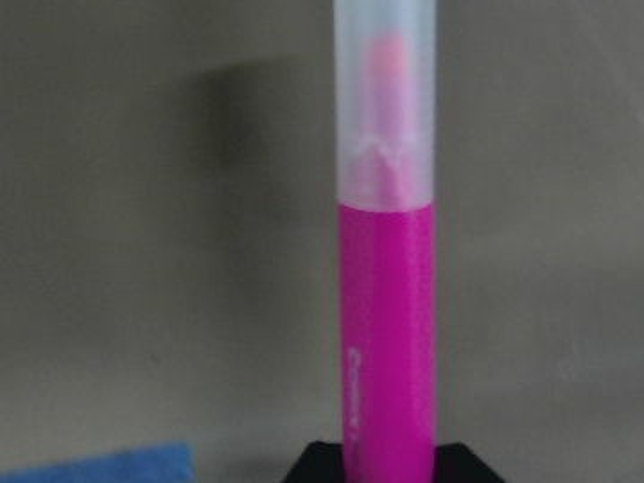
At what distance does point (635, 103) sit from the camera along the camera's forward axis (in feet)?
0.53

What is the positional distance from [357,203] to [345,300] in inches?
0.62

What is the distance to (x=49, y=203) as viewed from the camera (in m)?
0.16

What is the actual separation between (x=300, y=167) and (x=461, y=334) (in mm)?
47

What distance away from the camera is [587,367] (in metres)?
0.17

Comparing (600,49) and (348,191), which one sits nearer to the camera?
(348,191)

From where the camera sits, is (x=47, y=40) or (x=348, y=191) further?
(x=47, y=40)

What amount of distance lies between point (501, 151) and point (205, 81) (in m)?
0.06

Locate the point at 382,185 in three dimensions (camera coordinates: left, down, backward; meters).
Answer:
(-0.009, -0.008, -0.126)

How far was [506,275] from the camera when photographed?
0.17 m

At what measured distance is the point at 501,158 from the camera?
162 mm

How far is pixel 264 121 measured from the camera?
0.16 metres

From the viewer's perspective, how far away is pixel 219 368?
0.17m

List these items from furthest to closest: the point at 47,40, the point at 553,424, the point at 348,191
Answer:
the point at 553,424
the point at 47,40
the point at 348,191

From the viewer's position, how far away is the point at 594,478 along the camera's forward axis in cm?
17.9

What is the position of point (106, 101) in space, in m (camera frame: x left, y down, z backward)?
(0.041, -0.027, -0.158)

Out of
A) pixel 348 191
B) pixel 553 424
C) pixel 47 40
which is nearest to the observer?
pixel 348 191

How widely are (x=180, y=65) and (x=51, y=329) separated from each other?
0.06 metres

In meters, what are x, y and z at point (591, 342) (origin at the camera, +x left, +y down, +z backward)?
(-0.055, 0.020, -0.172)

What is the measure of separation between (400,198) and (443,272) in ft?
0.15

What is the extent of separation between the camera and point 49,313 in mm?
168

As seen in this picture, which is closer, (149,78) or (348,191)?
(348,191)

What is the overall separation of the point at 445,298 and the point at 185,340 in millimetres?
53
